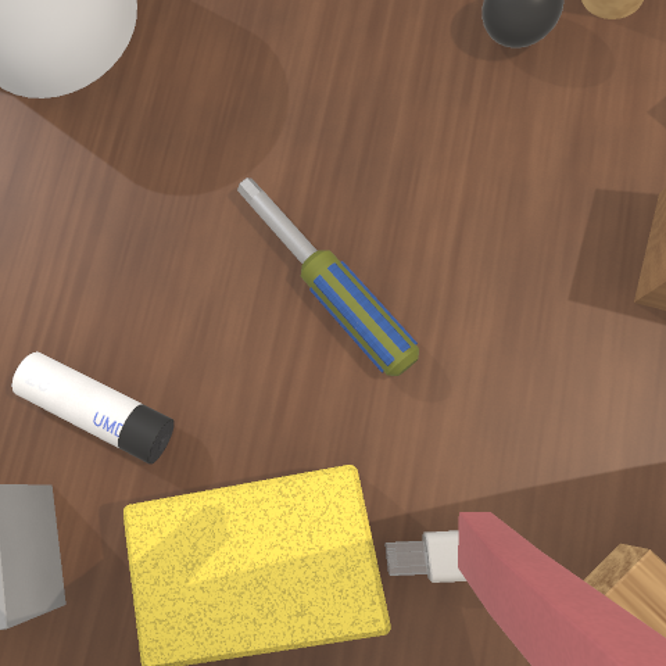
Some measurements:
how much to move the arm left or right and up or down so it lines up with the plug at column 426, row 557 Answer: right: 0.073 meters and down: 0.056 meters
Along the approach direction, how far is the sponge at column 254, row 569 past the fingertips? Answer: 0.105 meters
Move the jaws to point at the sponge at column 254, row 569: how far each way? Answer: right: 0.008 meters and down: 0.055 meters
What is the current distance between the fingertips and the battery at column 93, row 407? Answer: 0.159 meters
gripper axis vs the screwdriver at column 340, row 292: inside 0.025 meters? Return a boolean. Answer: false
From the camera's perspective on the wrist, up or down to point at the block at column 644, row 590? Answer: down
